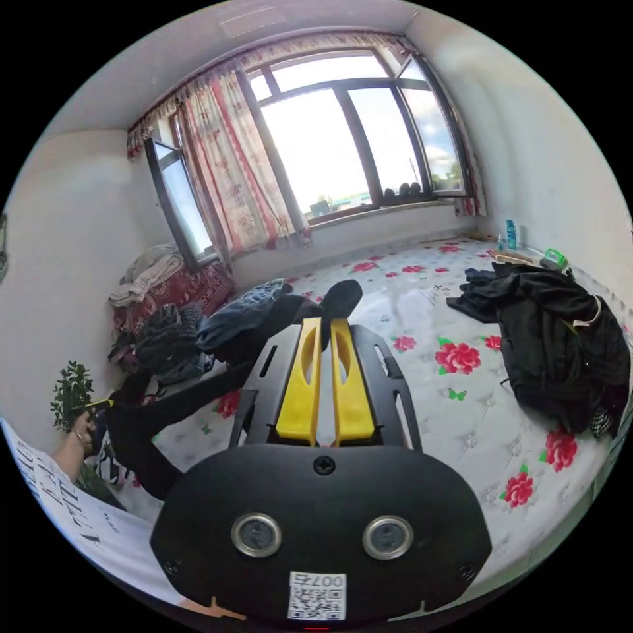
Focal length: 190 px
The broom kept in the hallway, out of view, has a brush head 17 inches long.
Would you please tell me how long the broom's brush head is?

17 inches

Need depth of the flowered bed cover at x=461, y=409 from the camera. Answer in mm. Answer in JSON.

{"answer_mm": 391}

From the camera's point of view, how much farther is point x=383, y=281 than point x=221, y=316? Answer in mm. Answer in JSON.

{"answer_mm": 560}

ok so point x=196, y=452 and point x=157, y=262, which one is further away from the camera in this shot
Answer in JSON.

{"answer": "point x=157, y=262"}

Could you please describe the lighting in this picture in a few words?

Bright daylight from outside

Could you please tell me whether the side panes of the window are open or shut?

Open

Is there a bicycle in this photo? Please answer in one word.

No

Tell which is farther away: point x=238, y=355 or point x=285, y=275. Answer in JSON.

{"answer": "point x=285, y=275"}

